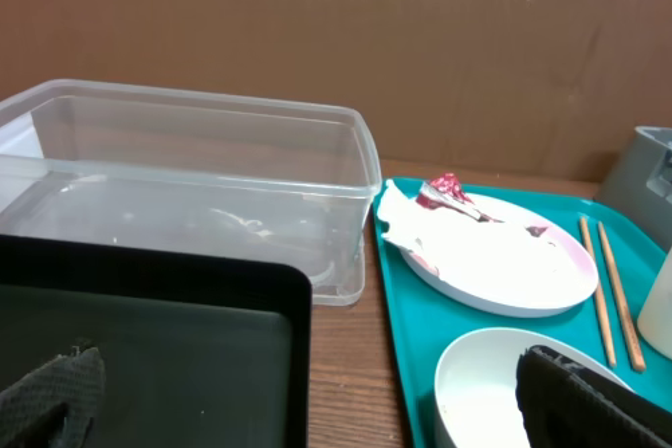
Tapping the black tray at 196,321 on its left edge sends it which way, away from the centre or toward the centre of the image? toward the centre
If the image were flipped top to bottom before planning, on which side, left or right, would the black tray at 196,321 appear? left
